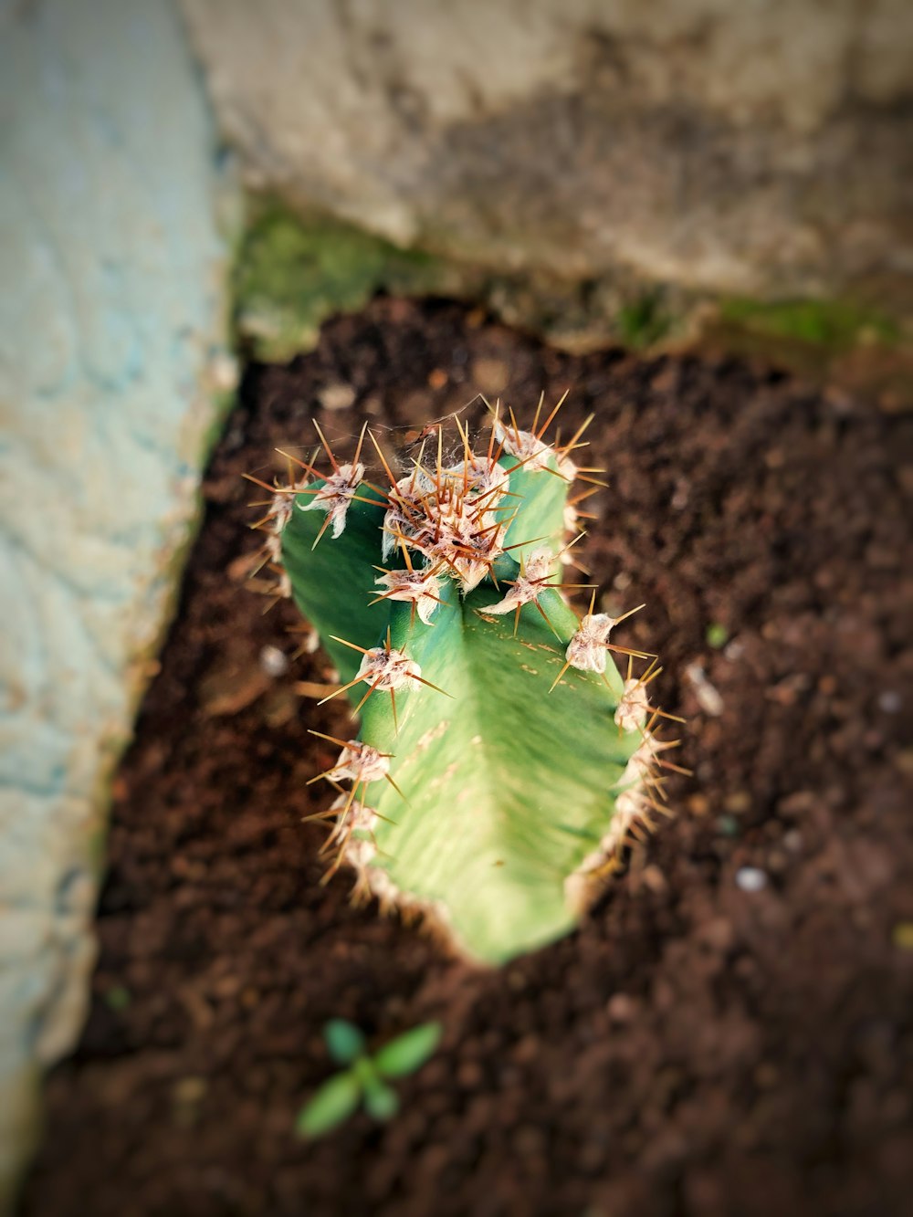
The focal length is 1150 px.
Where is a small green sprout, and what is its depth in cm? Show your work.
Location: (364, 1076)
Edge pixels: (296, 1128), (438, 1022)
Size in the image = sqrt((438 - 296)^2 + (1128 - 1022)^2) = 177 px
Real size ≈ 3.3 cm
Distance from the camera = focal length * real size / size in the image = 1150 * 3.3 / 177 = 21.4 cm
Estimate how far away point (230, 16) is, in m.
0.27
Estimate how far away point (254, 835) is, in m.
0.23
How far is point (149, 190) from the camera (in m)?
0.26
